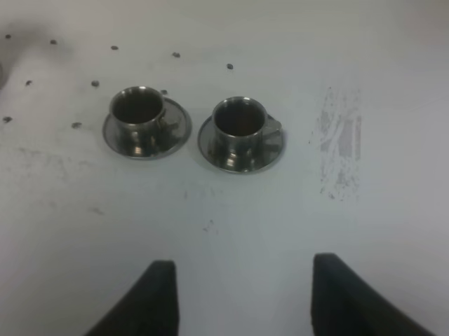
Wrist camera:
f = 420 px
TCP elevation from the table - 23.8 centimeters
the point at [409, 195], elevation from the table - 0.0 centimeters
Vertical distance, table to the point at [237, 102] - 3.9 centimeters
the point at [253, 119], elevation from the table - 3.1 centimeters
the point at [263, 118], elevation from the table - 3.9 centimeters
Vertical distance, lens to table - 35.1 centimeters
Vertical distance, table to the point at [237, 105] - 3.7 centimeters
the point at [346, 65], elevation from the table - 0.0 centimeters
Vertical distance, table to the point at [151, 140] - 1.5 centimeters
